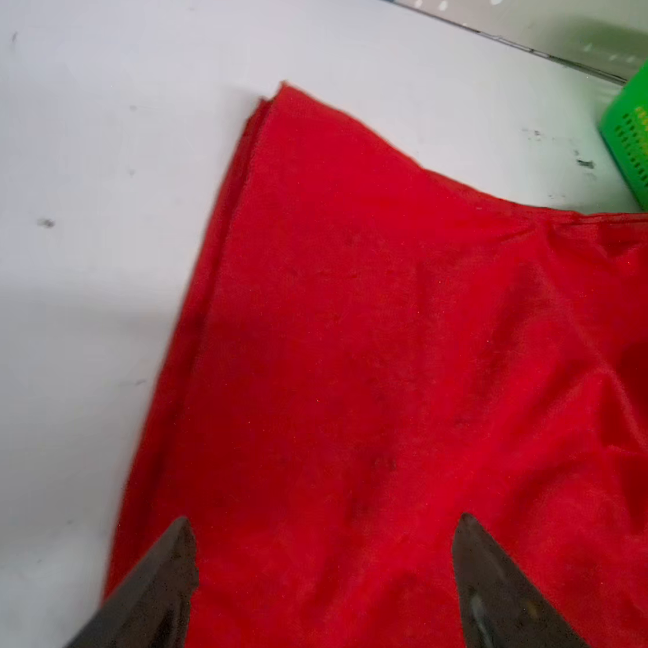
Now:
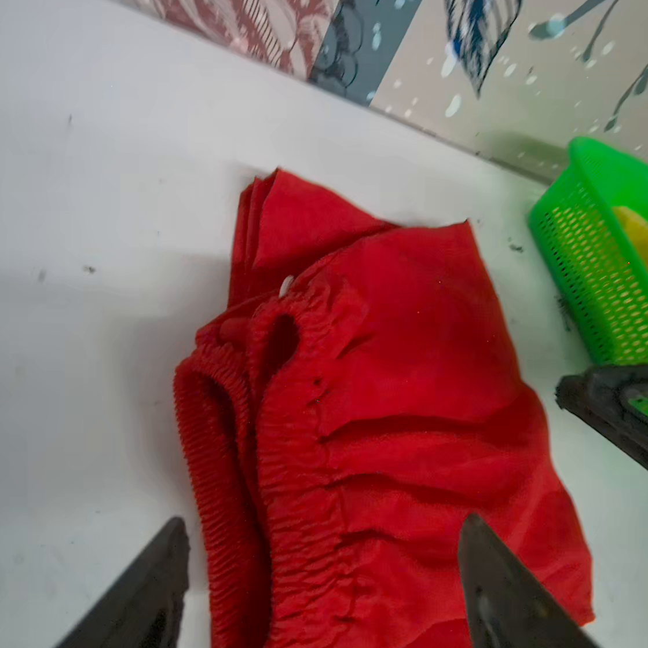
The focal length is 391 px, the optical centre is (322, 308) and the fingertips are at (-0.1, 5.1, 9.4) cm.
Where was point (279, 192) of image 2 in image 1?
[281, 114]
